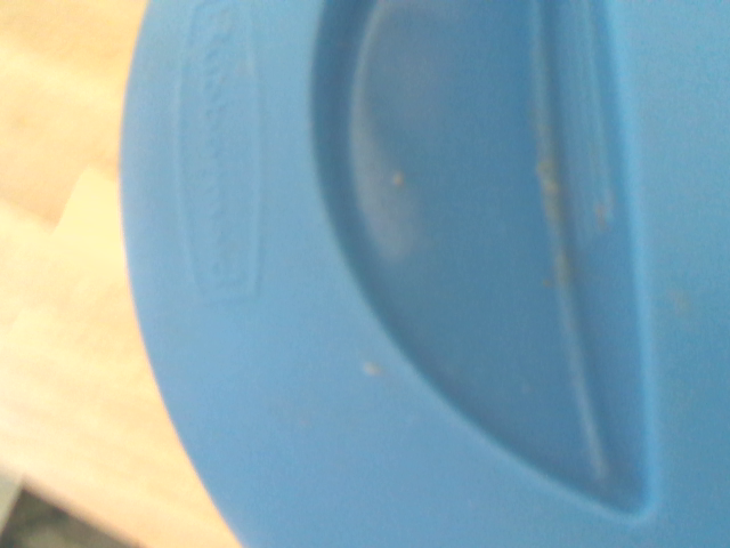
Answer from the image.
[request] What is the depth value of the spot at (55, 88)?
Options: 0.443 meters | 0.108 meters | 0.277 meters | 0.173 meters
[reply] 0.443 meters
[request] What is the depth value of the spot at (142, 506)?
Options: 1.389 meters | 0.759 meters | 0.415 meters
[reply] 0.415 meters
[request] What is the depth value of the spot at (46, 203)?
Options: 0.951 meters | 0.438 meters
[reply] 0.438 meters
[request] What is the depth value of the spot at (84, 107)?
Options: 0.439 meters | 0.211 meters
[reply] 0.439 meters
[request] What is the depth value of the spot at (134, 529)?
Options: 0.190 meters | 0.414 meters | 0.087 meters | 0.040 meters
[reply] 0.414 meters
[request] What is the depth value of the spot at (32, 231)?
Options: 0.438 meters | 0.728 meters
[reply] 0.438 meters
